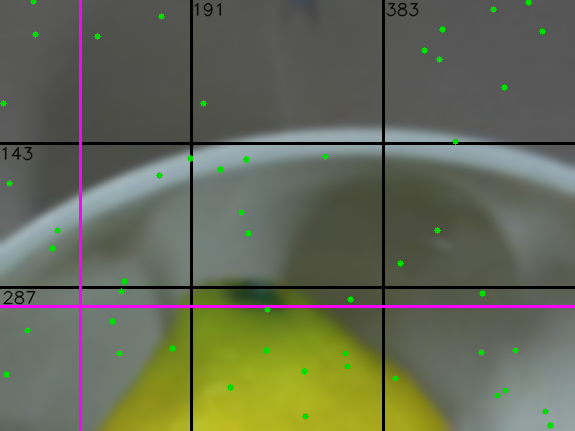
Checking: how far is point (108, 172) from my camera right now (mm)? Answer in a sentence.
Along the camera's viewing axis, point (108, 172) is 192 mm out.
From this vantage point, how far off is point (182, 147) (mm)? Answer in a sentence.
Point (182, 147) appears at a camera distance of 192 mm.
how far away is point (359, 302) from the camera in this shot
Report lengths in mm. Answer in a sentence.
Point (359, 302) sits 200 mm from the camera.
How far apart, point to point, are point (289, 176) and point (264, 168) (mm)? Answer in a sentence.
The segment joining point (289, 176) and point (264, 168) has a length of 5 mm.
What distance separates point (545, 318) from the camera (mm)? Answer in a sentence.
From the look of it, point (545, 318) is 201 mm from the camera.
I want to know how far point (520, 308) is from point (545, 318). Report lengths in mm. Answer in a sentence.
As the crow flies, point (520, 308) to point (545, 318) is 5 mm.
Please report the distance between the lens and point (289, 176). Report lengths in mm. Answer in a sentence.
Point (289, 176) sits 190 mm from the camera.
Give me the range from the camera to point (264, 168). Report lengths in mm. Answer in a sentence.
Point (264, 168) appears at a camera distance of 189 mm.
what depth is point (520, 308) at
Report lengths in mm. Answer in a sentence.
Seen from the camera, point (520, 308) lies at a depth of 201 mm.
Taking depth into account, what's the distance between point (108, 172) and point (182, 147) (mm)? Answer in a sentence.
The direct distance between point (108, 172) and point (182, 147) works out to 16 mm.
